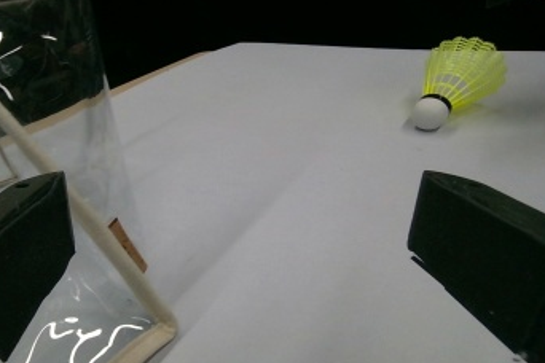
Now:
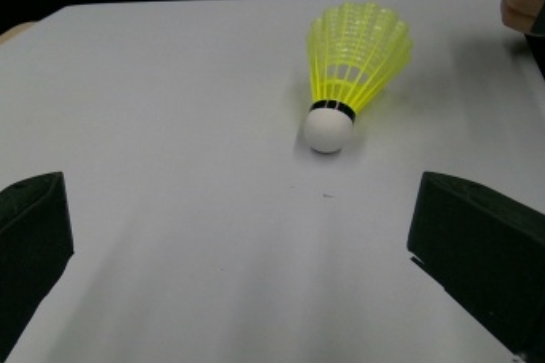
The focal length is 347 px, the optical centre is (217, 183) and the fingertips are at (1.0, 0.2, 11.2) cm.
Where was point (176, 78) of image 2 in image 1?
[320, 86]
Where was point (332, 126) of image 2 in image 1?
[433, 109]
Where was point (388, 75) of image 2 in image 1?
[483, 86]
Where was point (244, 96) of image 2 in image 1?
[371, 98]
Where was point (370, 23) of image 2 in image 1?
[473, 50]
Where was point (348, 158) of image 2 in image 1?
[442, 134]
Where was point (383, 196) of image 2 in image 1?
[463, 155]
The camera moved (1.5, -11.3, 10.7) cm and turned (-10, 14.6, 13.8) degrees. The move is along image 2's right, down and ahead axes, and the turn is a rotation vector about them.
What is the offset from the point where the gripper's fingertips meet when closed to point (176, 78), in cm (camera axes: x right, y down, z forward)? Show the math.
Match in image 1: (320, 86)
Lens distortion: small
With the camera's turn undone = (320, 86) rotated by (10, -14.6, -13.8) degrees = (199, 9)
Parallax in y = 9 - 78 = -69 px
Pixels from centre = 9 - 183 = -174 px
Depth = (focal length * move down - pixels from centre * move ahead) / parallax = (347 * (-11.3) - (-174) * 10.7) / (-69) = (-3921.1 - (-1861.8)) / (-69) = -2059.3 / (-69) = 29.8 cm
Right of the camera = (x - centre x) * depth / focal length = (176 - 217) * 29.8 / 347 = -3.5 cm
Down from the camera = (y - centre y) * depth / focal length = (78 - 183) * 29.8 / 347 = -9.0 cm
Offset = (right, down, depth) - fingertips = (-3.5, -9.0, 29.8) - (1.0, 0.2, 11.2) = (-4.5, -9.2, 18.6) cm
If I closed now, would that point be between the fingertips? no
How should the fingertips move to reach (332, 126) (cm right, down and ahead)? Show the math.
Match in image 1: (433, 109)
Lens distortion: small
With the camera's turn undone = (433, 109) rotated by (10, -14.6, -13.8) degrees = (306, 17)
Parallax in y = 17 - 126 = -109 px
Pixels from centre = 17 - 183 = -166 px
Depth = (focal length * move down - pixels from centre * move ahead) / parallax = (347 * (-11.3) - (-166) * 10.7) / (-109) = (-3921.1 - (-1776.2)) / (-109) = -2144.9 / (-109) = 19.7 cm
Right of the camera = (x - centre x) * depth / focal length = (332 - 217) * 19.7 / 347 = 6.5 cm
Down from the camera = (y - centre y) * depth / focal length = (126 - 183) * 19.7 / 347 = -3.2 cm
Offset = (right, down, depth) - fingertips = (6.5, -3.2, 19.7) - (1.0, 0.2, 11.2) = (5.5, -3.4, 8.5) cm
If I closed now, would that point be between the fingertips? no
